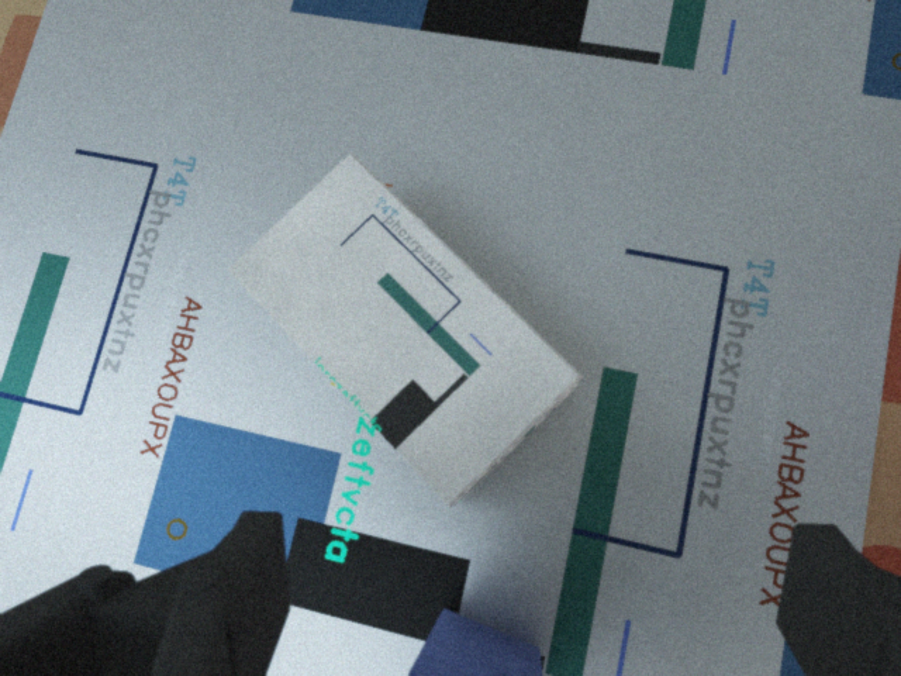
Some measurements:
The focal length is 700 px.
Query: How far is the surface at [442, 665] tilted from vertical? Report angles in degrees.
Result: 0
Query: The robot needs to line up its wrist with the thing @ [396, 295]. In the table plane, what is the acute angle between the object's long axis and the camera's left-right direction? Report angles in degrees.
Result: 46
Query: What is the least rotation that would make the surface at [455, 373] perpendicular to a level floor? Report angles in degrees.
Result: 90
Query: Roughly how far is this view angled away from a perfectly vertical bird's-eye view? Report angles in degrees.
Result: 12
